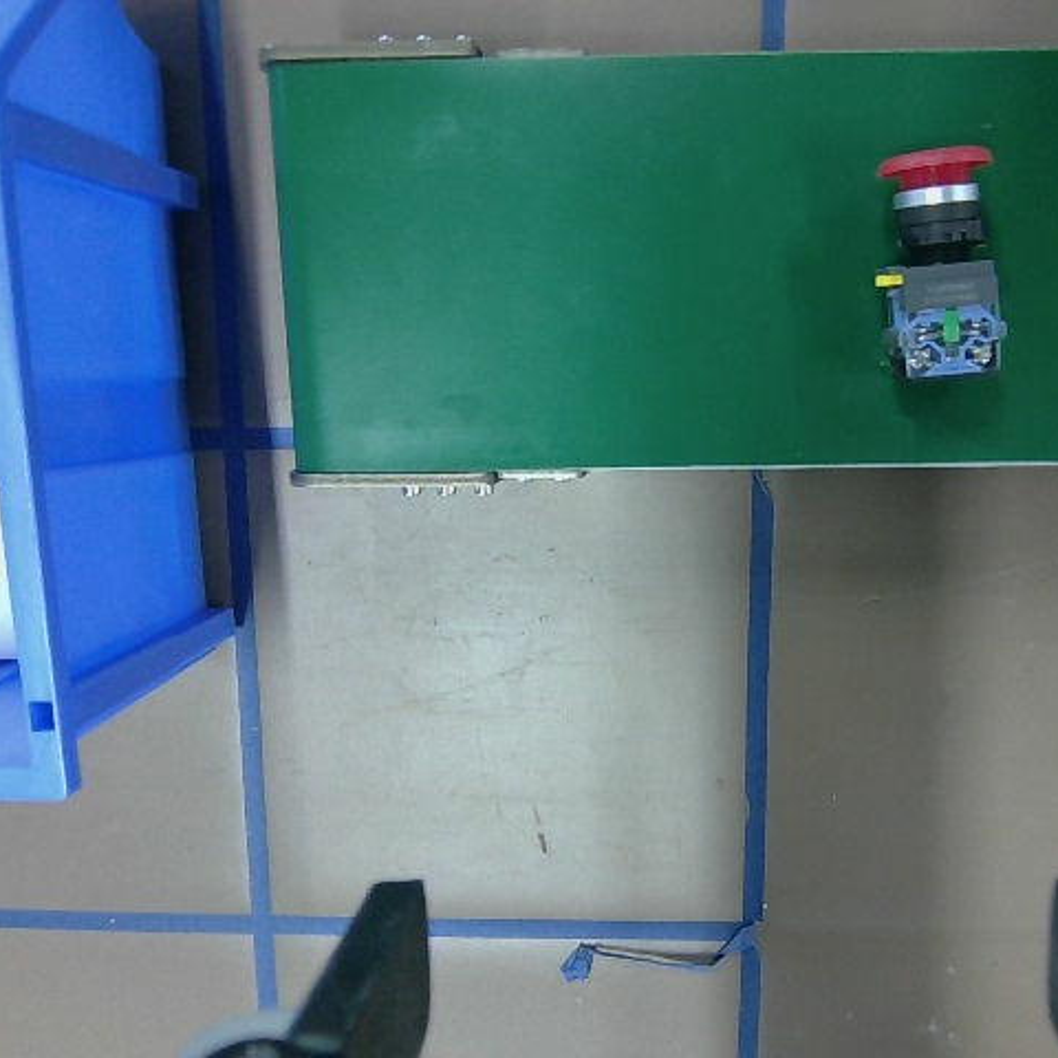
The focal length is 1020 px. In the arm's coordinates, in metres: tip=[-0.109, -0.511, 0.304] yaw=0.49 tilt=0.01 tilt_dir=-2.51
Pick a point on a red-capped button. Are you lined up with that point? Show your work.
Red-capped button: pixel (935, 166)
Going straight down, the gripper lands at: (707, 580)
Offset right in the picture ~ 0.082 m
Offset up in the picture ~ 0.162 m
Picture right, in the arm's axes = (cos(yaw), sin(yaw)) = (cos(0.49), sin(0.49)) = (0.882, 0.471)
Picture up, in the arm's axes = (-sin(yaw), cos(yaw)) = (-0.471, 0.882)
Move = offset right * picture right + offset up * picture up = 0.082 * (0.882, 0.471) + 0.162 * (-0.471, 0.882) = (-0.004, 0.182) m
Goal = tip + move = (-0.109, -0.511) + (-0.004, 0.182) = (-0.113, -0.329) m
Distance to move = sqrt((-0.004)**2 + 0.182**2) = 0.182 m
Lined up (within 0.02 m)? 0.182 >= 0.02, so no
